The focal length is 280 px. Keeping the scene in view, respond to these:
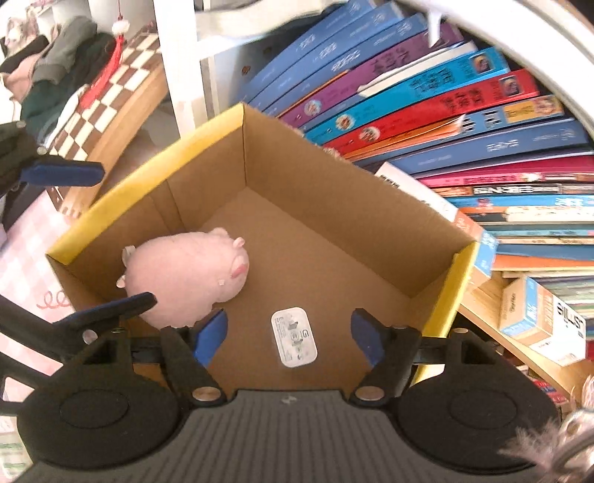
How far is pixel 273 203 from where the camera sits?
12.61 inches

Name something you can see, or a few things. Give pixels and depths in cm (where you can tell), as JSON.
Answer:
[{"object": "pink checked cloth", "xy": [21, 261]}, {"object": "checkered board", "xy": [122, 74], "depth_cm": 26.8}, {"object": "pink plush pig", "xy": [185, 274], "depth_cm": 19.7}, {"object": "white charger plug", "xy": [296, 337], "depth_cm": 19.6}]

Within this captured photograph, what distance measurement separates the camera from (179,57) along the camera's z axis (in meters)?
0.20

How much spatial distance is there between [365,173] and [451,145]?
9.2cm

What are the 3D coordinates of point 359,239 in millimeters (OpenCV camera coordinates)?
(67, -8, 256)

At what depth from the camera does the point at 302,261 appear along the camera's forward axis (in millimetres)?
290

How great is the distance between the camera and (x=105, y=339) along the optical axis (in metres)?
0.07

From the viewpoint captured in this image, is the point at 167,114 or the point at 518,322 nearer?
the point at 518,322

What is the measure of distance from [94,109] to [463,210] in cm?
46.0

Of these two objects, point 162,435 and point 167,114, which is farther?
point 167,114

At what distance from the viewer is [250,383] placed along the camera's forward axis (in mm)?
233

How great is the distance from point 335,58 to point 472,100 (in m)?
0.13

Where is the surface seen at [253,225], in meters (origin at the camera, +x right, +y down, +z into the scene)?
(-0.039, -0.025, 0.308)

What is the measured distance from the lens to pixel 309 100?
26.6 centimetres

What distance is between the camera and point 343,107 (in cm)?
24.7

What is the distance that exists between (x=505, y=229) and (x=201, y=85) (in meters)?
0.35

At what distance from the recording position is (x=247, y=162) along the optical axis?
0.29 metres

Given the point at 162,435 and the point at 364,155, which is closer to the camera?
the point at 162,435
